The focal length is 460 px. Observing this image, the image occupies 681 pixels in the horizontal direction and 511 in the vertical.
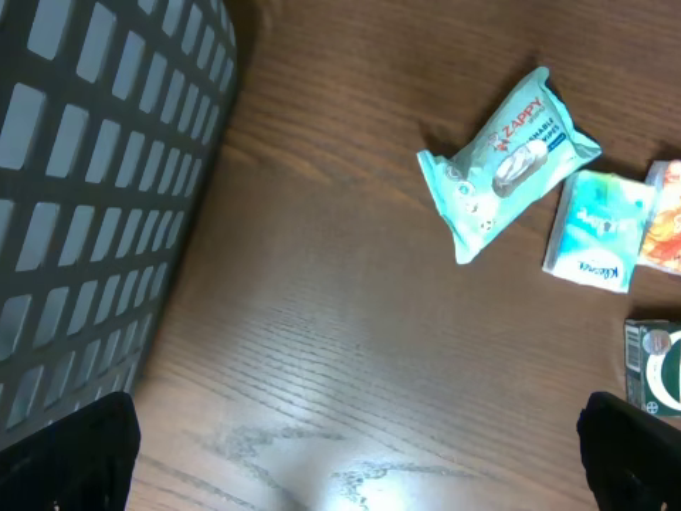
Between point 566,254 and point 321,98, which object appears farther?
point 321,98

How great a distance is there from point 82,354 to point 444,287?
234 millimetres

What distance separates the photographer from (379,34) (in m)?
0.337

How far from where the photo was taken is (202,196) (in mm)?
356

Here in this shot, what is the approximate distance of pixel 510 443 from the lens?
338 mm

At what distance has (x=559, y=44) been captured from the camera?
324mm

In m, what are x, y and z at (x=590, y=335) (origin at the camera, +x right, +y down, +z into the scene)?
(0.183, 0.058, 0.329)

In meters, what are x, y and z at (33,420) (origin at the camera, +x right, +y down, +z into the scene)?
(-0.140, 0.076, 0.212)

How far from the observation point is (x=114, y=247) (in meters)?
0.239

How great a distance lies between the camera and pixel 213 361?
35.9 cm

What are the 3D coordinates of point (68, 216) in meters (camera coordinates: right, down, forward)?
(-0.110, -0.016, 0.188)

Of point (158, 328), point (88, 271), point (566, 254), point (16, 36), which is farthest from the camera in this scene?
point (158, 328)

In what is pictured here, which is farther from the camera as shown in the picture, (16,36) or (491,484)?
(491,484)

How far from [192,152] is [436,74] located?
18.1cm

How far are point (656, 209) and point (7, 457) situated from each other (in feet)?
1.138

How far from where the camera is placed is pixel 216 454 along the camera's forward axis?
1.189 ft

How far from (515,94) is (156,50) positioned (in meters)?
0.219

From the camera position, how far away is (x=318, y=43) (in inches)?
13.46

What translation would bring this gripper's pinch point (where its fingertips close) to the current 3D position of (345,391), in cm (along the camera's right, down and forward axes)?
(0.2, 6.9, 25.4)

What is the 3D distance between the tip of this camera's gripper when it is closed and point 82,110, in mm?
152

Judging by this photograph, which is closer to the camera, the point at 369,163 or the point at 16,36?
the point at 16,36

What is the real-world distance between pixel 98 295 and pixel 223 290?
122 mm

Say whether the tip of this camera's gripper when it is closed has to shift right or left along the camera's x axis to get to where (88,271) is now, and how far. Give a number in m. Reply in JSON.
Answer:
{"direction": "left", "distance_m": 0.121}

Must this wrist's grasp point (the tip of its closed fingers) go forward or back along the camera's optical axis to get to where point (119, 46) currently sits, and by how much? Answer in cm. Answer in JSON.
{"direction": "forward", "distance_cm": 8.6}

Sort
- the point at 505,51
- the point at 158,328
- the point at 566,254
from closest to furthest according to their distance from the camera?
1. the point at 566,254
2. the point at 505,51
3. the point at 158,328

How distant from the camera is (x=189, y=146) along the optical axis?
0.952 ft

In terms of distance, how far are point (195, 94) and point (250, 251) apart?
0.407 feet
